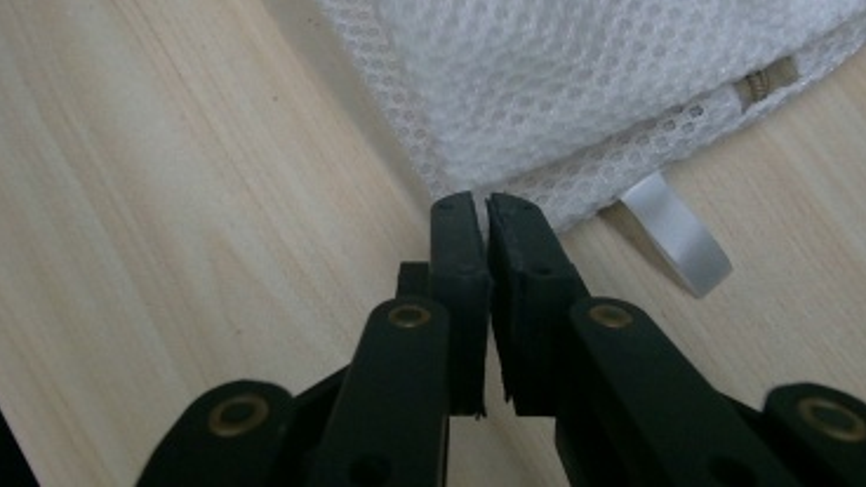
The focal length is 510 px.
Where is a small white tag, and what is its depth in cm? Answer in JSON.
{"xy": [685, 243], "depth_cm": 11.8}
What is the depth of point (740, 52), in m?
0.107
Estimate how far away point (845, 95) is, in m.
0.120
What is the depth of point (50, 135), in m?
0.130
